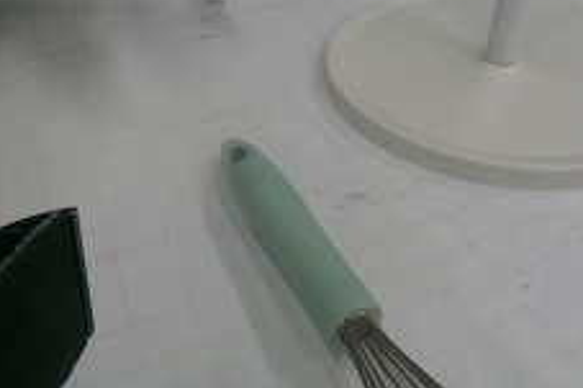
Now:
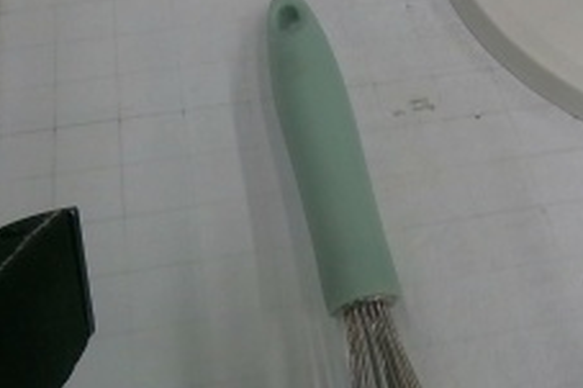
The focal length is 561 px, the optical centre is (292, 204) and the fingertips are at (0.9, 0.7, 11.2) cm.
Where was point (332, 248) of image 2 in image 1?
[315, 289]
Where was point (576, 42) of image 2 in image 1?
[455, 133]
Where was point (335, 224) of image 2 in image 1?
[313, 272]
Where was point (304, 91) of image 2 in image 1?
[265, 192]
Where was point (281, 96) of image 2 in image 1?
[247, 203]
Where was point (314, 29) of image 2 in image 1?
[261, 158]
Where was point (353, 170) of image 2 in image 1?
[318, 234]
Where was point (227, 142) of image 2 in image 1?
[208, 253]
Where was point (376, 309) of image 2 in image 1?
[366, 323]
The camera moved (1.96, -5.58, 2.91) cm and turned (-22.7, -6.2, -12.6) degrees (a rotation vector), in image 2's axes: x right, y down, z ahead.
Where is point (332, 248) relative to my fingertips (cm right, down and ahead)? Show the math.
In image 1: (315, 289)
Lens distortion: small
Corrected for the turn = (315, 289) rotated by (22.7, 6.2, 12.6) degrees = (383, 75)
Shift in y = 75 − 248 = -173 px
Pixels from centre = 75 − 204 = -129 px
Depth = (focal length × move down − pixels from centre × move ahead) ÷ shift = (561 × (-5.58) − (-129) × 2.91) ÷ (-173) = (-3130.38 − (-375.39)) ÷ (-173) = -2754.99 ÷ (-173) = 15.9 cm
Right of the camera = (x − centre x) × depth ÷ focal length = (332 − 292) × 15.9 ÷ 561 = 1.1 cm
Down from the camera = (y − centre y) × depth ÷ focal length = (248 − 204) × 15.9 ÷ 561 = 1.2 cm
From the fingertips = (right, down, depth) − fingertips = (1.1, 1.2, 15.9) − (0.9, 0.7, 11.2) = (0.2, 0.5, 4.7) cm
Between the fingers? no
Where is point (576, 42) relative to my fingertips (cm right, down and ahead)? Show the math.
In image 1: (455, 133)
Lens distortion: small
Corrected for the turn = (455, 133) rotated by (22.7, 6.2, 12.6) degrees = (591, -71)
Shift in y = -71 − 42 = -113 px
Pixels from centre = -71 − 204 = -275 px
Depth = (focal length × move down − pixels from centre × move ahead) ÷ shift = (561 × (-5.58) − (-275) × 2.91) ÷ (-113) = (-3130.38 − (-800.25)) ÷ (-113) = -2330.13 ÷ (-113) = 20.6 cm
Right of the camera = (x − centre x) × depth ÷ focal length = (576 − 292) × 20.6 ÷ 561 = 10.4 cm
Down from the camera = (y − centre y) × depth ÷ focal length = (42 − 204) × 20.6 ÷ 561 = -5.9 cm
From the fingertips = (right, down, depth) − fingertips = (10.4, -5.9, 20.6) − (0.9, 0.7, 11.2) = (9.5, -6.6, 9.4) cm
Between the fingers? no
